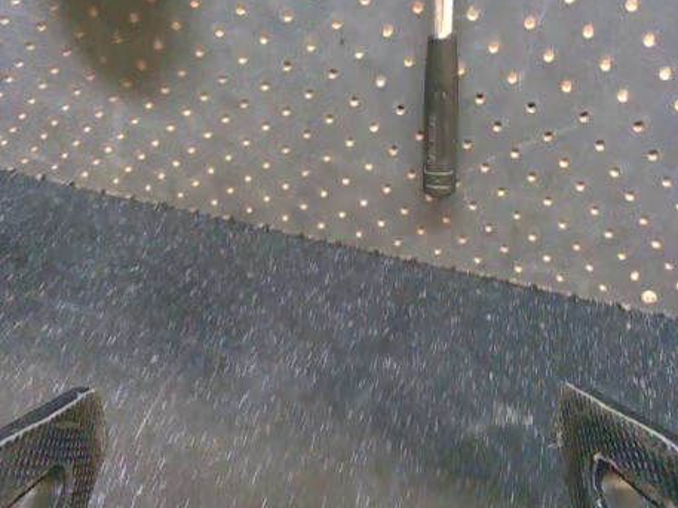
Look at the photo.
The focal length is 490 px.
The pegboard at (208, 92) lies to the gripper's left.
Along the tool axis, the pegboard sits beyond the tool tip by twenty-three centimetres.
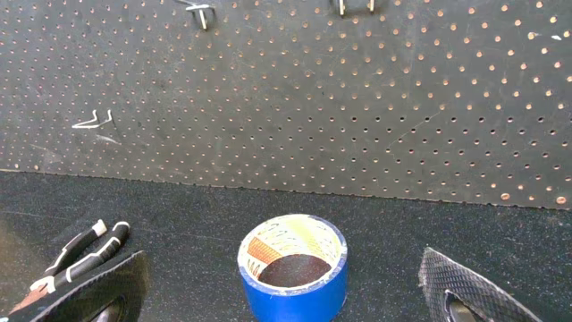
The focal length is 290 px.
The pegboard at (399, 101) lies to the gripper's right.
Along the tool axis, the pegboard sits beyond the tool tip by twenty-five centimetres.
